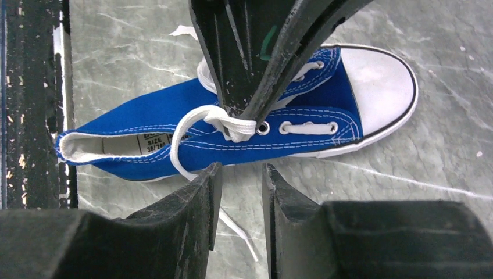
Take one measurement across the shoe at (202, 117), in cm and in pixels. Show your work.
Physical size: about 24.5 cm
Edge pixels: (55, 142), (416, 82)
Size in the image = sqrt((416 - 55)^2 + (142 - 82)^2) = 366 px
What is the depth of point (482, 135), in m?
0.208
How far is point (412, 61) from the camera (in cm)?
22.2
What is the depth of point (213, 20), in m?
0.135
